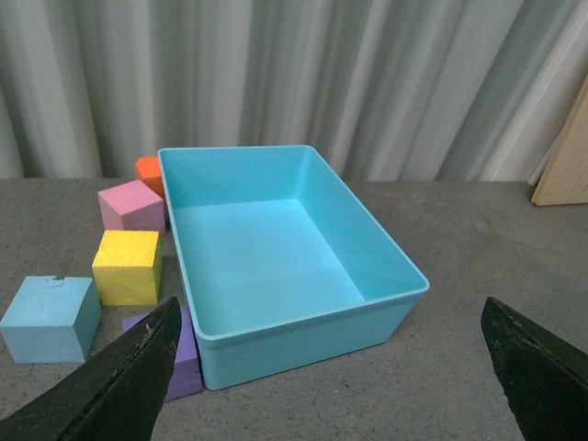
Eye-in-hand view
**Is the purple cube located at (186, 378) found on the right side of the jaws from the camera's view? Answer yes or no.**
no

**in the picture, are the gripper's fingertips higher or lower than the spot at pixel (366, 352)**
higher

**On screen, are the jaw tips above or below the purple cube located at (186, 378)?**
above

